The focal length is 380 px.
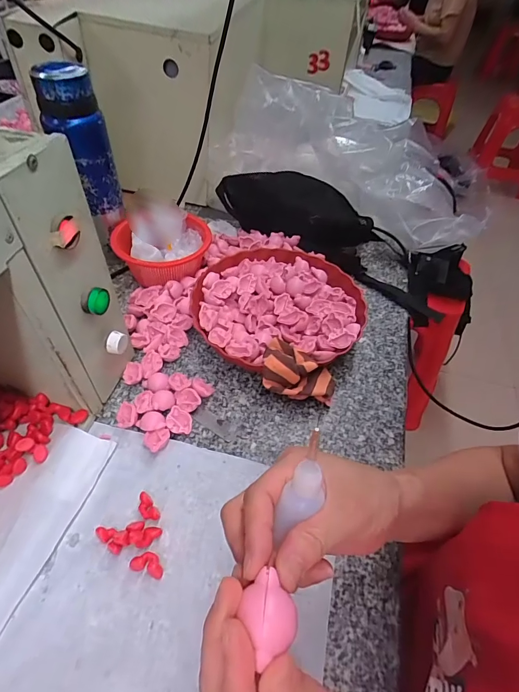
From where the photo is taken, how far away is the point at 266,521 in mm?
198

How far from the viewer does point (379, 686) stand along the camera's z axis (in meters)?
0.31

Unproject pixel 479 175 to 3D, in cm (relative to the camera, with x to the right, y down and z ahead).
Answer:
(136.6, -105.6, 234.4)

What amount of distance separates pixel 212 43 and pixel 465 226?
1.721 ft

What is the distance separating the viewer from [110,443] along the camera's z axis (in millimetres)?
422

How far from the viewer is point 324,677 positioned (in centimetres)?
31.1

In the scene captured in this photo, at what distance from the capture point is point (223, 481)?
1.354 ft

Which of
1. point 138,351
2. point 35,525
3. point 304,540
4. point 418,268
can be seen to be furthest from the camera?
point 418,268

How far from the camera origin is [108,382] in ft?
1.51

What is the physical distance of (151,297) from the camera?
1.879ft

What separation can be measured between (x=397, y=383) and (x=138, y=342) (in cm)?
36.1

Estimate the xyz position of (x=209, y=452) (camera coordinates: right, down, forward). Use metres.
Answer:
(-0.057, 0.122, 0.431)

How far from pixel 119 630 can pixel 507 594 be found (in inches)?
11.84

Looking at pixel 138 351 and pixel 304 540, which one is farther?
pixel 138 351

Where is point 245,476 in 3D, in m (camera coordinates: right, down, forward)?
(-0.016, 0.144, 0.418)

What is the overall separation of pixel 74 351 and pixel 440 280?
96.6cm

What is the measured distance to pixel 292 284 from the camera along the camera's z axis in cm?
56.8

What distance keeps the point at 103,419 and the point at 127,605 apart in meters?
0.20

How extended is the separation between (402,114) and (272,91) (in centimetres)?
81.8

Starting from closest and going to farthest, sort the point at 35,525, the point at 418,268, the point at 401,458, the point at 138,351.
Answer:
1. the point at 35,525
2. the point at 401,458
3. the point at 138,351
4. the point at 418,268

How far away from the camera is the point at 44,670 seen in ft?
0.99

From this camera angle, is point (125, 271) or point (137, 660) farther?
point (125, 271)

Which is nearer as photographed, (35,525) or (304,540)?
(304,540)
